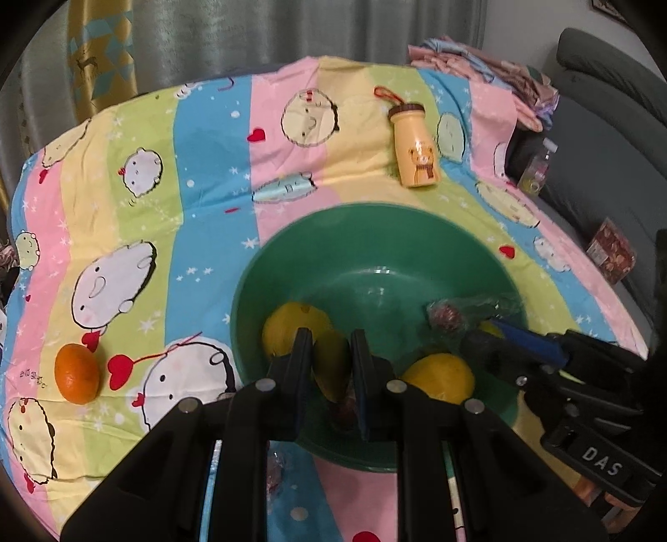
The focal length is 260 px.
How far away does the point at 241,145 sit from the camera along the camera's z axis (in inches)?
12.91

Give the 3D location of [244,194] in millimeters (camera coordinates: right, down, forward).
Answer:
(-144, -125, 376)

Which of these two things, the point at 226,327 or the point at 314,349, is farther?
the point at 226,327

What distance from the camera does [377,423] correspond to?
0.068 m

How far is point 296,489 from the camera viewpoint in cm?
13.5

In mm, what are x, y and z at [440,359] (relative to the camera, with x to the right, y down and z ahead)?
(75, 61, 162)

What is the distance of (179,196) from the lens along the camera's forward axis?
1.109 ft

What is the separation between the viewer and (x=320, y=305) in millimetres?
236

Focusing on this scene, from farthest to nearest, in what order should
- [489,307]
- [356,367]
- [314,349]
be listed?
[489,307], [314,349], [356,367]

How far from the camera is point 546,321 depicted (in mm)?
228

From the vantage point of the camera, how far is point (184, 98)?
11.08 inches

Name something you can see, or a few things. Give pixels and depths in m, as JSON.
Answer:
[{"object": "yellow bear bottle", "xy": [414, 146], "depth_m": 0.349}, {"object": "yellow-green fruit", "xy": [331, 365], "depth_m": 0.109}, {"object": "striped cartoon cloth", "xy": [208, 166], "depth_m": 0.334}, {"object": "green bowl", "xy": [375, 233], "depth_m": 0.237}, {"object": "plastic-wrapped red fruit", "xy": [448, 319], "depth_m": 0.206}]

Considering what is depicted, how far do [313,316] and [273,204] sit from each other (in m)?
0.231

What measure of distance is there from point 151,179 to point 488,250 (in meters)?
0.449

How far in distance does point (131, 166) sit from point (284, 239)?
12.58 inches

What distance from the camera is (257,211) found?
34.5 centimetres

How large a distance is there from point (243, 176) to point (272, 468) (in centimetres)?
37.8
